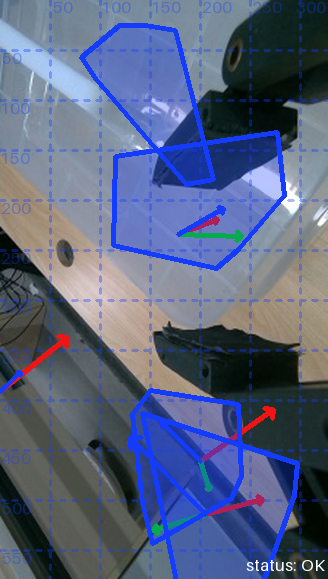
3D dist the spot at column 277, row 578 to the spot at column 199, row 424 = 4.2 feet
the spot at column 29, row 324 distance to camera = 5.8 feet
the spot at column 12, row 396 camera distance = 4.5 feet
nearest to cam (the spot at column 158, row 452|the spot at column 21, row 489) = The spot at column 21, row 489
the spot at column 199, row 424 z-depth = 1.5 feet
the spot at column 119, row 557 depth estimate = 3.7 feet
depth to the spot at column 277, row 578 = 4.1 feet
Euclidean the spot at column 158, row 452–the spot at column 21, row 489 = 2.1 feet
